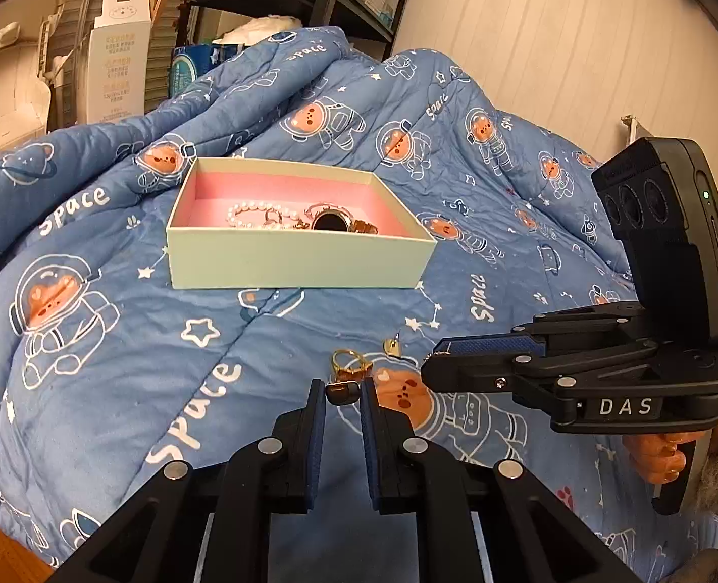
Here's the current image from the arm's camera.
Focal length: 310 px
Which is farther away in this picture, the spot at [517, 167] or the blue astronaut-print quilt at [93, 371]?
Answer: spot at [517, 167]
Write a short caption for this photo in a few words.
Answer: Grippers handling jewelry on a bed
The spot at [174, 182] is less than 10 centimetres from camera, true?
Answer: Nope.
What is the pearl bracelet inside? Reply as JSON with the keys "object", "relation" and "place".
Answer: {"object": "pearl bracelet", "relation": "in", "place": "open box with a pink interior"}
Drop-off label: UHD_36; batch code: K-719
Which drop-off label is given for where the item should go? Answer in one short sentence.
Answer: The drop-off label is UHD_36.
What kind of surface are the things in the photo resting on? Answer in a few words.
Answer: A patterned blue quilt
